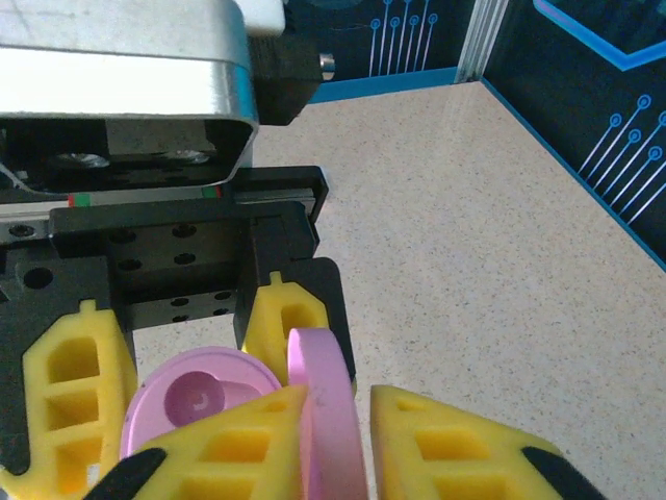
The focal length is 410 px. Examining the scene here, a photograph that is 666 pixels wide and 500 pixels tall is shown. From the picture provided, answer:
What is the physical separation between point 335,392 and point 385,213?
1.575 feet

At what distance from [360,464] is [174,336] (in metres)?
0.393

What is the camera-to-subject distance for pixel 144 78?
0.058 meters

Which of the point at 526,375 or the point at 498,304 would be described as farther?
the point at 498,304

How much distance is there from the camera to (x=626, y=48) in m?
0.529

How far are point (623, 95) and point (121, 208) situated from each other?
2.151ft

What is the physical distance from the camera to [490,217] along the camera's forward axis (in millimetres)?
552

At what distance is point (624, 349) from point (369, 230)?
1.033ft

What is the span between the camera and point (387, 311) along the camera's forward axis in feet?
1.496

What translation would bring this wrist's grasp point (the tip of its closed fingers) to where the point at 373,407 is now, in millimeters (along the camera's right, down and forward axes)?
(6, -3, -10)

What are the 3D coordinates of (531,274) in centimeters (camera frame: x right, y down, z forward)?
(24.1, 2.5, 49.6)

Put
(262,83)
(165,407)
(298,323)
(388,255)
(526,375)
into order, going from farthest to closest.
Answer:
(388,255)
(526,375)
(298,323)
(165,407)
(262,83)

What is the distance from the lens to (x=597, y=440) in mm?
380

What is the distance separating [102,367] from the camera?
0.096 m

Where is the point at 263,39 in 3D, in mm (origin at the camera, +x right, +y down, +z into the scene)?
(-13, -41, 76)

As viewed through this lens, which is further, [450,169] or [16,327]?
[450,169]

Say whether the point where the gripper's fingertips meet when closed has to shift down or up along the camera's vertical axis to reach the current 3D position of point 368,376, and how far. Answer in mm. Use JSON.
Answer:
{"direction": "down", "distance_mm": 88}

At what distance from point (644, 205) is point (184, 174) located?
2.112ft

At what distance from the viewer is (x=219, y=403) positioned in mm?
108

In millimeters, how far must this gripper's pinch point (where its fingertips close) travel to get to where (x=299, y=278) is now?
40

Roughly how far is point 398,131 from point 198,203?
0.592 metres

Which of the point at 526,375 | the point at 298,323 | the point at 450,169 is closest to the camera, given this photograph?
the point at 298,323

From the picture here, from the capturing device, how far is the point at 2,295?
0.311 ft

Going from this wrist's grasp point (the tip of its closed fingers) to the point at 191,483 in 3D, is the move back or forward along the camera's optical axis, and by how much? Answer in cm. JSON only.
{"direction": "back", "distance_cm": 3.5}

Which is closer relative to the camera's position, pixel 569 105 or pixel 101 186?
pixel 101 186

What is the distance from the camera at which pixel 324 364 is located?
0.279 ft

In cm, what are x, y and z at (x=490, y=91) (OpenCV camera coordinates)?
(30.0, -31.3, 77.8)
